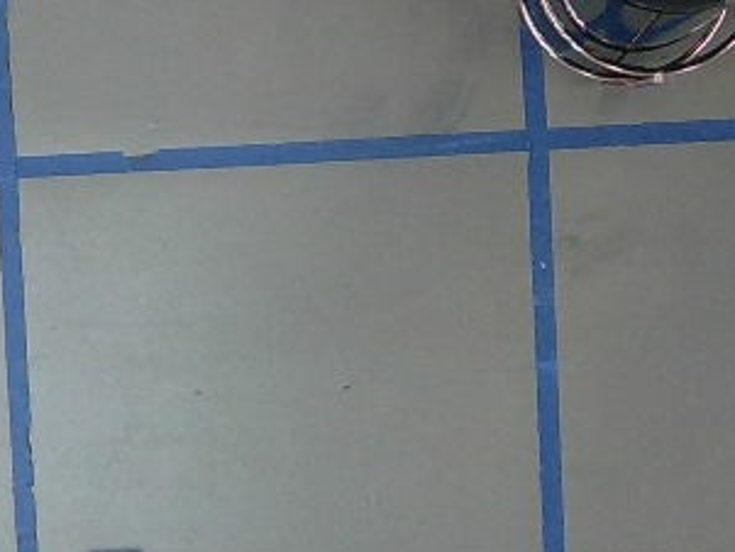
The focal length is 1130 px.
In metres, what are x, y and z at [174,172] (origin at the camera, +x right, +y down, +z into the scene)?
(-0.089, -0.048, 0.520)

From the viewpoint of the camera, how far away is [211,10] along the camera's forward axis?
0.508 metres

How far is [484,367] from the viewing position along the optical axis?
1.717 ft

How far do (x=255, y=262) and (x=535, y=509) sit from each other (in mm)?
172

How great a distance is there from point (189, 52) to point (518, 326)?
0.196 m

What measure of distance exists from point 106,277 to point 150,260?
2.2 cm

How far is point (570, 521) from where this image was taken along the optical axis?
1.743 feet

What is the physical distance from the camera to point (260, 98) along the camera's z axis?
1.680ft

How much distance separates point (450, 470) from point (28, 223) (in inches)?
8.88

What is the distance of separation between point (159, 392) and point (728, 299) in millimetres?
264

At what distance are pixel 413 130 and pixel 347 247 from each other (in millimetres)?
62

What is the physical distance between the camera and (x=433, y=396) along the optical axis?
527 millimetres

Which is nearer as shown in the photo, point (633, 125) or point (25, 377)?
point (633, 125)

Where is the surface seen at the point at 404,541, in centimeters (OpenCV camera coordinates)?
(1.7, 12.1, 53.8)

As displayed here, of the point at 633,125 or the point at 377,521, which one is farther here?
the point at 377,521

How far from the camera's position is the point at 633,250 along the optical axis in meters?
0.511

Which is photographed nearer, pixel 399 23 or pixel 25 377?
pixel 399 23

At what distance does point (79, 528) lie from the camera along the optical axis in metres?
0.547

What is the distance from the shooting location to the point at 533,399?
524 mm

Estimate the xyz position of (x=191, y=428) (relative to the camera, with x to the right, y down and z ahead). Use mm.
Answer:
(-81, 70, 537)

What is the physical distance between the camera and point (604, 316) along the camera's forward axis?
0.516m
